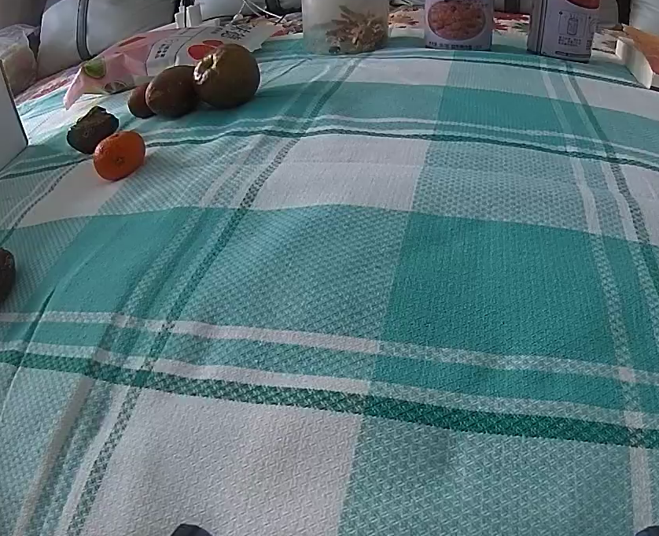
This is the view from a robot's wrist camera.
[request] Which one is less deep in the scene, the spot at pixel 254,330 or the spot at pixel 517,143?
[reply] spot at pixel 254,330
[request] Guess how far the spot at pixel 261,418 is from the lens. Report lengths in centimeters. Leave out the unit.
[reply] 13.0
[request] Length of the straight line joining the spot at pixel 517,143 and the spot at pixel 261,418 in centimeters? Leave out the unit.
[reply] 19.9
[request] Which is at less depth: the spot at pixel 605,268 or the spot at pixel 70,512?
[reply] spot at pixel 70,512
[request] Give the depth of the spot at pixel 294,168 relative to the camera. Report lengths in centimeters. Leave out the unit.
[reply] 24.3
